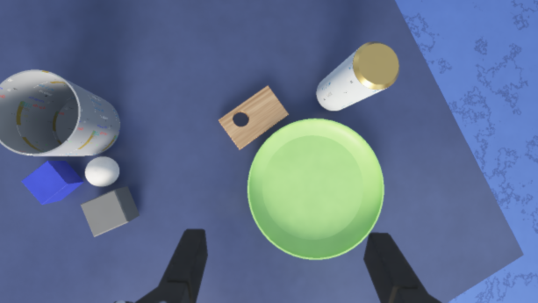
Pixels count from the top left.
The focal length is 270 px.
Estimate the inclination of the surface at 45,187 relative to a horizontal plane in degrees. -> 0
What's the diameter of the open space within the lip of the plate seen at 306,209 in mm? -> 194
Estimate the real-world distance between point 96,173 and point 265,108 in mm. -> 239
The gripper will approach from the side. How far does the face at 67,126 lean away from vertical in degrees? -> 90
